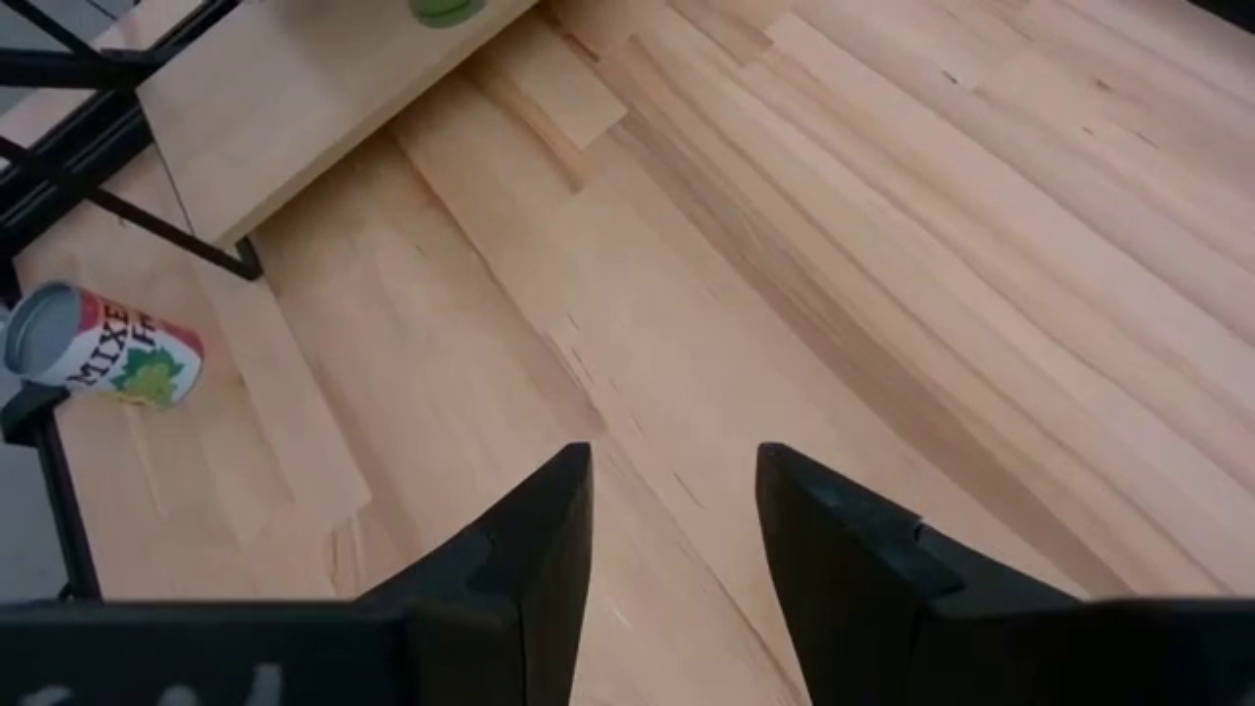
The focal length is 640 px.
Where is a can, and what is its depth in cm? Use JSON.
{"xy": [85, 344], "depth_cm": 38.4}
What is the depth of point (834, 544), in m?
0.076
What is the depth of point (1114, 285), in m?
0.307
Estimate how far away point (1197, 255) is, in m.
0.301
